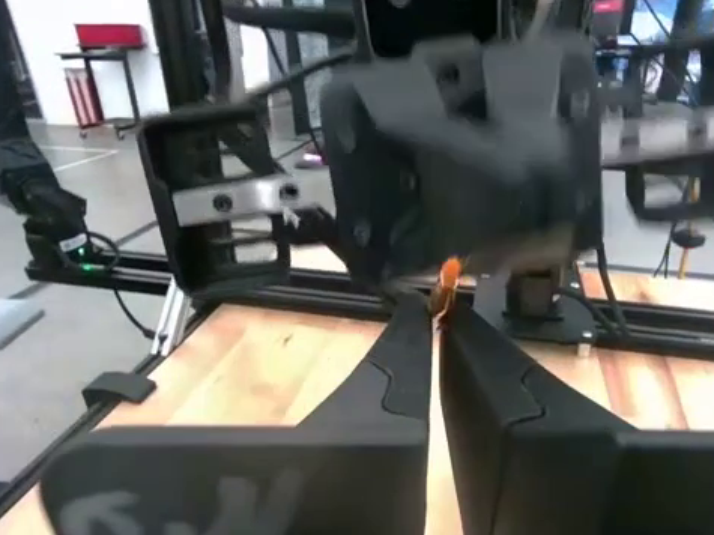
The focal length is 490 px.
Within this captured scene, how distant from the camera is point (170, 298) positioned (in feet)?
1.738

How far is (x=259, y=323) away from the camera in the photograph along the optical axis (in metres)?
0.557

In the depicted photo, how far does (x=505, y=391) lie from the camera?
65 millimetres

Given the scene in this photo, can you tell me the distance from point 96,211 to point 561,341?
340.9cm

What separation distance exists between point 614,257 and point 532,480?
2838 mm

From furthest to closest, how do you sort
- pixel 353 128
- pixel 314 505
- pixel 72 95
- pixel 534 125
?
pixel 72 95 → pixel 353 128 → pixel 534 125 → pixel 314 505

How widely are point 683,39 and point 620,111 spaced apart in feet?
0.080

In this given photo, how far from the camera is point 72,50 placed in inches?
196.23

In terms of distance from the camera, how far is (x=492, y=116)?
120 mm

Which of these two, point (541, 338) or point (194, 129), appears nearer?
point (194, 129)

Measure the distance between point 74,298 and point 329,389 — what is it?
2210 millimetres

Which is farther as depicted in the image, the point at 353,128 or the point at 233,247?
the point at 233,247

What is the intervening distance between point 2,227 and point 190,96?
314.4cm

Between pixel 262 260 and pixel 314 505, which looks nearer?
pixel 314 505

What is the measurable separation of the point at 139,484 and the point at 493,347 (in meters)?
0.058

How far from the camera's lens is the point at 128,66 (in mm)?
5101

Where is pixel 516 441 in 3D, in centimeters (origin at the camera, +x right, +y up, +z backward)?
(1.9, -2.0, -5.5)

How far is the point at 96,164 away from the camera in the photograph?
14.287 feet

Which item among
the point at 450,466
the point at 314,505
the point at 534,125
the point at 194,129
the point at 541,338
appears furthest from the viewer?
the point at 541,338

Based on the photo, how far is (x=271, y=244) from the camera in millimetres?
172

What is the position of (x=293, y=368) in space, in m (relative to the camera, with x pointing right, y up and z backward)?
(-0.060, -0.099, -0.482)

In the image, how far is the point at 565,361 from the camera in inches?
18.50

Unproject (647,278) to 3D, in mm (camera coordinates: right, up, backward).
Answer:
(384, -15, -611)
